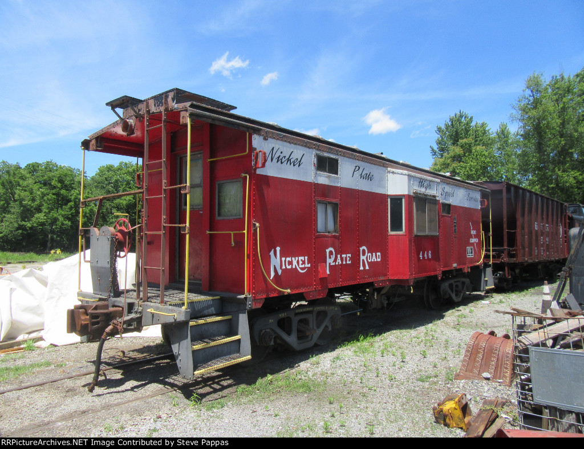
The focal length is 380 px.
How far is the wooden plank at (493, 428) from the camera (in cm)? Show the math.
Edge pixels: (503, 417), (484, 437)
Actual size ≈ 27.8 cm
Size in pixels = √((503 - 484)² + (437 - 417)²) = 28 px
Depth = focal length · actual size / size in pixels = 380 · 27.8 / 28 = 377.3 cm
